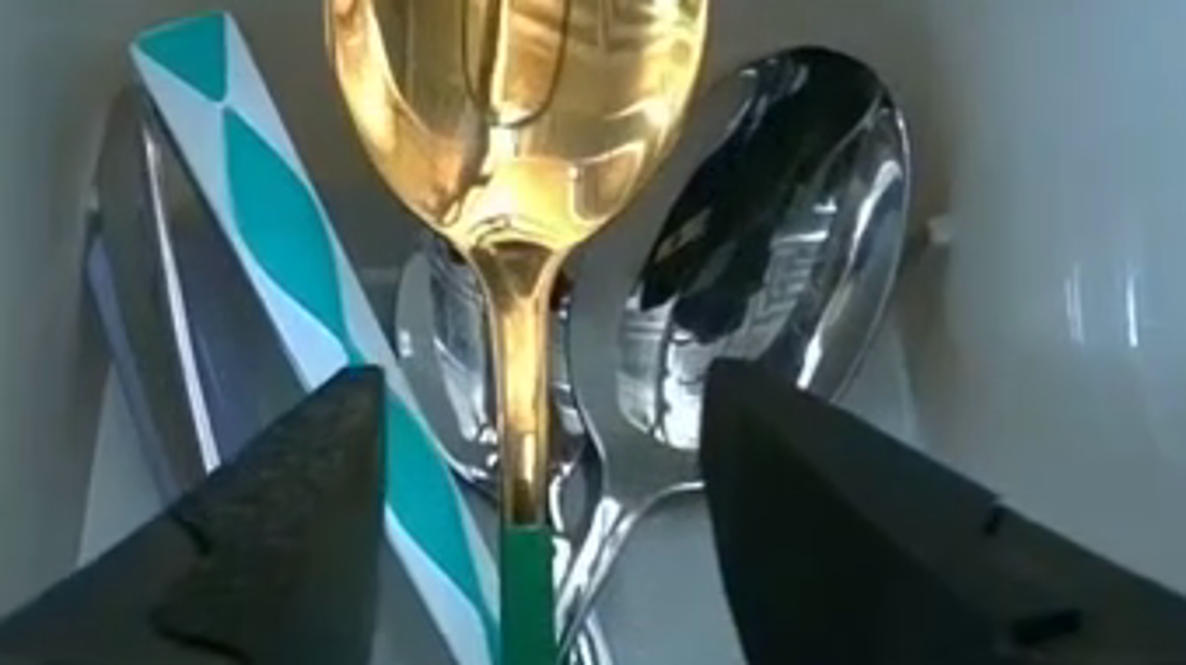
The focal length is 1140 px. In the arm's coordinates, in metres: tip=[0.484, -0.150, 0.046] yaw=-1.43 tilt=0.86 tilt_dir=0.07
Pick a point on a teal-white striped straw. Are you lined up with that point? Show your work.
Teal-white striped straw: pixel (330, 327)
Spot straight below the gripper: (548, 410)
Error right in the image: about -0.022 m
Error up in the image: about 0.017 m
Image right, in the arm's axes = (cos(yaw), sin(yaw)) = (cos(-1.43), sin(-1.43)) = (0.140, -0.990)
Image up, in the arm's axes = (-sin(yaw), cos(yaw)) = (0.990, 0.140)
Move = error right * image right + error up * image up = -0.022 * (0.140, -0.990) + 0.017 * (0.990, 0.140) = (0.014, 0.024) m
Target = tip + move = (0.484, -0.150) + (0.014, 0.024) = (0.498, -0.126) m
Distance to move = sqrt(0.014^2 + 0.024^2) = 0.028 m
Lined up (within 0.02 m)? 0.028 >= 0.02, so no
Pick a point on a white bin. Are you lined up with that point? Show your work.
White bin: pixel (1065, 302)
Spot straight below the gripper: (548, 410)
Error right in the image: about 0.073 m
Error up in the image: about 0.025 m
Image right, in the arm's axes = (cos(yaw), sin(yaw)) = (cos(-1.43), sin(-1.43)) = (0.140, -0.990)
Image up, in the arm's axes = (-sin(yaw), cos(yaw)) = (0.990, 0.140)
Move = error right * image right + error up * image up = 0.073 * (0.140, -0.990) + 0.025 * (0.990, 0.140) = (0.035, -0.069) m
Target = tip + move = (0.484, -0.150) + (0.035, -0.069) = (0.519, -0.219) m
Distance to move = sqrt(0.035^2 + (-0.069)^2) = 0.077 m
Lined up (within 0.02 m)? 0.077 >= 0.02, so no
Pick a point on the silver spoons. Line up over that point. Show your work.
Silver spoons: pixel (767, 253)
Spot straight below the gripper: (548, 410)
Error right in the image: about 0.037 m
Error up in the image: about 0.034 m
Image right, in the arm's axes = (cos(yaw), sin(yaw)) = (cos(-1.43), sin(-1.43)) = (0.140, -0.990)
Image up, in the arm's axes = (-sin(yaw), cos(yaw)) = (0.990, 0.140)
Move = error right * image right + error up * image up = 0.037 * (0.140, -0.990) + 0.034 * (0.990, 0.140) = (0.039, -0.032) m
Target = tip + move = (0.484, -0.150) + (0.039, -0.032) = (0.523, -0.182) m
Distance to move = sqrt(0.039^2 + (-0.032)^2) = 0.050 m
Already lined up (within 0.02 m)? 0.050 >= 0.02, so no
